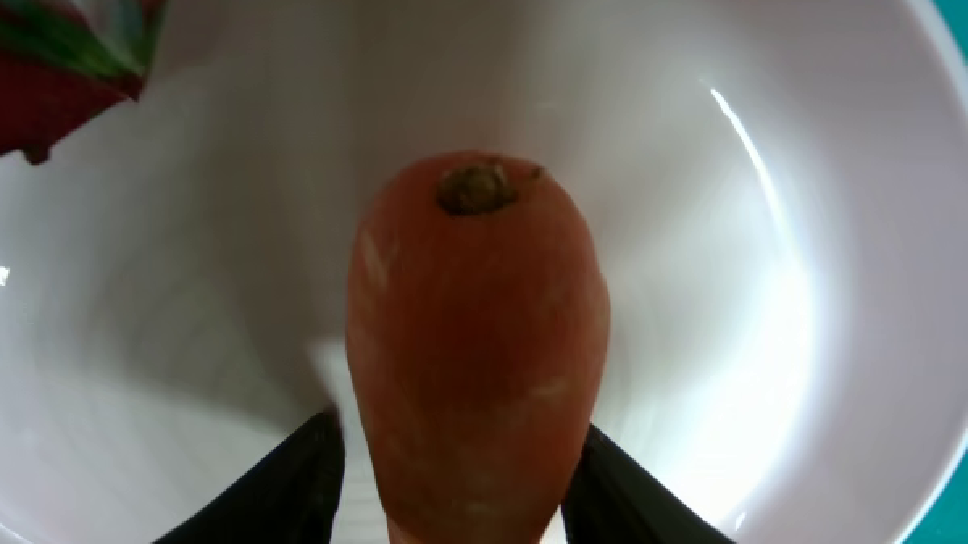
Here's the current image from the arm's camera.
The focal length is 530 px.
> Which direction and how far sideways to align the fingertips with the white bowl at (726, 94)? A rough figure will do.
Right by 0.04 m.
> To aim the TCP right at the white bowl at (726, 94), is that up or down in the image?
Up.
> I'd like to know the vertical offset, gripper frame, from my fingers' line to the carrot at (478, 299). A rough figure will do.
Up by 0.04 m.
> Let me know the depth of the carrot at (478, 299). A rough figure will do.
~0.06 m.
